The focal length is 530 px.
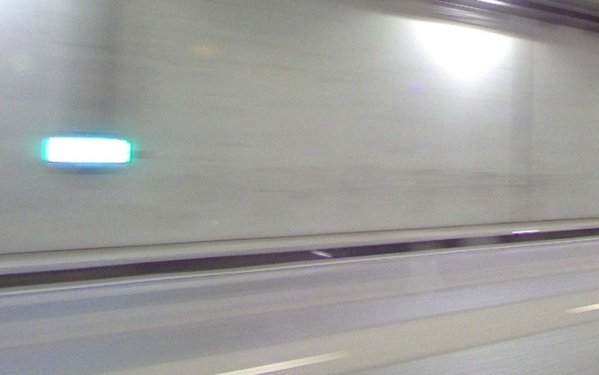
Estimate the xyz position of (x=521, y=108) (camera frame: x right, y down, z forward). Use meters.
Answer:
(4.87, -1.66, 10.93)

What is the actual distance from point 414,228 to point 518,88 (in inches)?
173

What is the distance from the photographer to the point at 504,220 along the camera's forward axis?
9.75 meters

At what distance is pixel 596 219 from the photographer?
10.3 metres

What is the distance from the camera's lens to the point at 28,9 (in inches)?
299

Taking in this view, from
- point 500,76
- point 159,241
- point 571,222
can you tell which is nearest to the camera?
point 159,241

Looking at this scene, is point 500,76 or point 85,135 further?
point 500,76

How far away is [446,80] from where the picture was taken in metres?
10.1

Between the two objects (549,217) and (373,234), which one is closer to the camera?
(373,234)

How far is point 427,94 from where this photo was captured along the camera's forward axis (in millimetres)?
9976

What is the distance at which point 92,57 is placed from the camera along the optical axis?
7.86m

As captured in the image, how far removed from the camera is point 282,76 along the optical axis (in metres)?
8.90

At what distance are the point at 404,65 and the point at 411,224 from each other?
9.47ft

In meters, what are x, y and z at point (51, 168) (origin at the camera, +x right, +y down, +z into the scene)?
(-3.31, -0.26, 7.82)

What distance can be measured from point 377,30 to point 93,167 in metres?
5.17

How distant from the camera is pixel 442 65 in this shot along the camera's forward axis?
33.1 ft

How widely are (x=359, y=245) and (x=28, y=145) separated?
4.73m

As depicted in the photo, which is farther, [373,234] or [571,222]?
[571,222]

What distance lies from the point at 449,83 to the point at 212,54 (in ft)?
15.3

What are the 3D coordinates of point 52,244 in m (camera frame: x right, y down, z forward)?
(-3.20, 0.71, 7.67)

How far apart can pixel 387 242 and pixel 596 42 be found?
786 cm

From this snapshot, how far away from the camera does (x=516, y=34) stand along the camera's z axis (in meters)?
10.7

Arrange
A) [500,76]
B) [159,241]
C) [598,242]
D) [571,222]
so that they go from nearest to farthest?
1. [159,241]
2. [598,242]
3. [571,222]
4. [500,76]
